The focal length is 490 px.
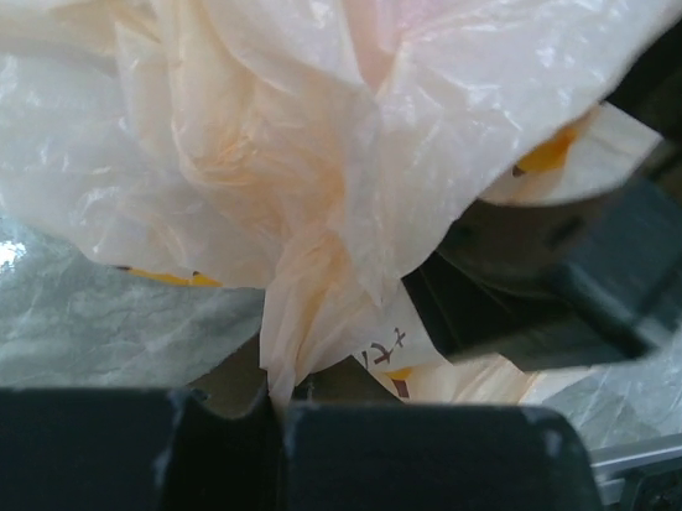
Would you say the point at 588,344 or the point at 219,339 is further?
the point at 219,339

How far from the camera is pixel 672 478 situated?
1.320ft

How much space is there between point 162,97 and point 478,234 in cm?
12.3

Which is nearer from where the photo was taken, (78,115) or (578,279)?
(578,279)

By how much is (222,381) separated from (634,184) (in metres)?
0.07

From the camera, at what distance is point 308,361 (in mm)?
94

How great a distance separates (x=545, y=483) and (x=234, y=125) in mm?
150

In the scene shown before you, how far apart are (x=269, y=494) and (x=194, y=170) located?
129 mm

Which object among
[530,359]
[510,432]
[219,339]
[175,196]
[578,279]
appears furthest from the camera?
[219,339]

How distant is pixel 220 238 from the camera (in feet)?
0.62

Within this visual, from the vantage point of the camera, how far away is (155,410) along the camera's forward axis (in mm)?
33

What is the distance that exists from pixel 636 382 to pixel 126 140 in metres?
0.38

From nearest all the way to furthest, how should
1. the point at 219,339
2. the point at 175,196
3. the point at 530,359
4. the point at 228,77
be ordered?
the point at 530,359, the point at 228,77, the point at 175,196, the point at 219,339

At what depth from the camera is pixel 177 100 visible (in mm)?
164

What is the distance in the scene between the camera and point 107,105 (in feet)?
0.56

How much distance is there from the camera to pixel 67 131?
16.8cm

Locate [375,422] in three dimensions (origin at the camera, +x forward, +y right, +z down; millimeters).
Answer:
(33, 2, 11)

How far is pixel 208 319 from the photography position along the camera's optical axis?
0.21 metres

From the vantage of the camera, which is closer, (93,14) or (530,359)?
(530,359)

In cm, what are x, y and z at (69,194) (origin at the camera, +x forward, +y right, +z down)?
(17.3, -10.0, -2.2)

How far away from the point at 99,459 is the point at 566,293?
6.6cm

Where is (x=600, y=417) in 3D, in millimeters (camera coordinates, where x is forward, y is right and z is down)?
(353, 187, 116)

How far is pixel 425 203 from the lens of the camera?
11.9 centimetres
